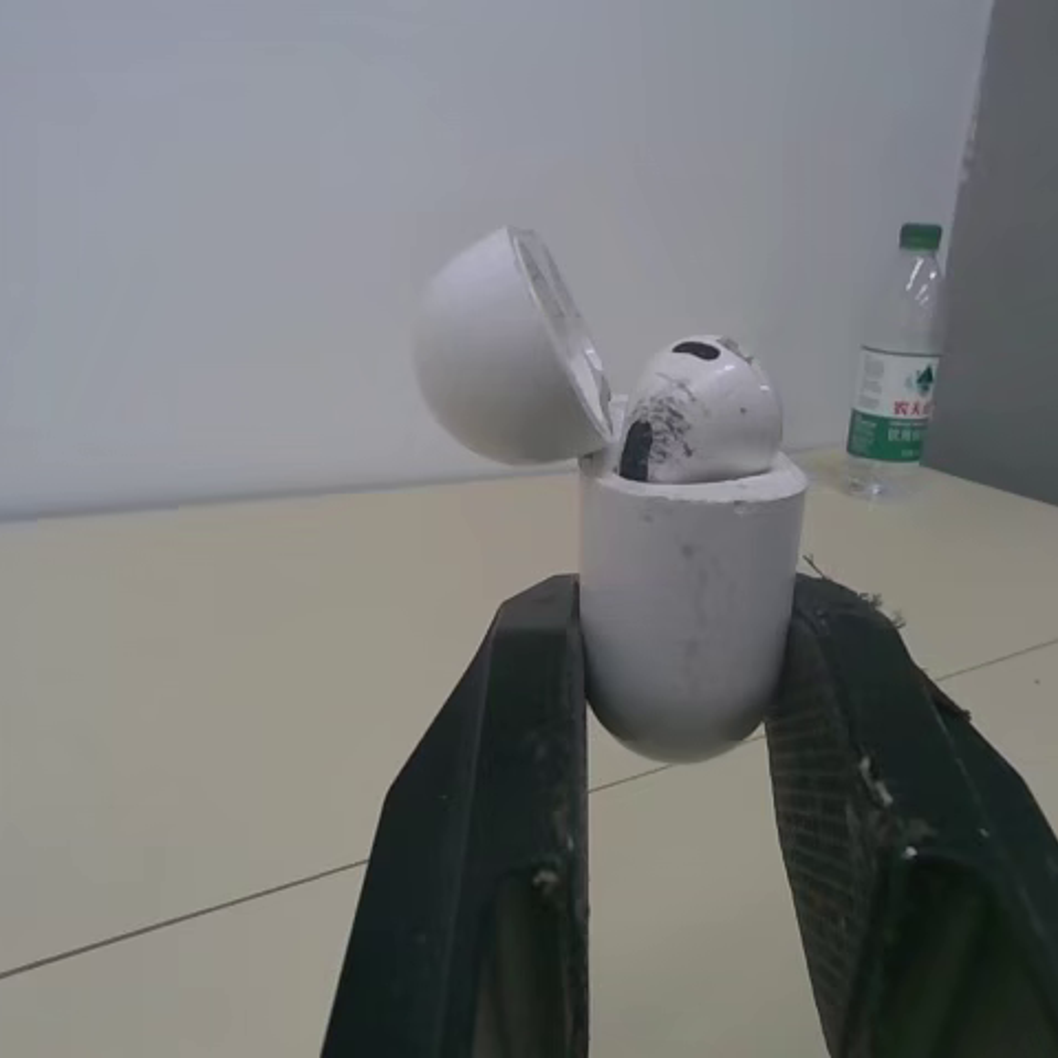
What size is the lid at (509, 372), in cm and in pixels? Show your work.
True size: about 1.9 cm
Opposite edges: (453, 258), (553, 459)
Size in pixels = sqrt((553 - 453)^2 + (459 - 258)^2) = 225 px
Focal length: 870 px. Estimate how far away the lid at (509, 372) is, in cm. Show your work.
Distance = focal length * true size / size in pixels = 870 * 1.9 / 225 = 7.3 cm
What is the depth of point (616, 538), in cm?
7.6
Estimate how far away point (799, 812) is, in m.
0.07
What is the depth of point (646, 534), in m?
0.07
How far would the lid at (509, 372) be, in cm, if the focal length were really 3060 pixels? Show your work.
Distance = focal length * true size / size in pixels = 3060 * 1.9 / 225 = 25.8 cm
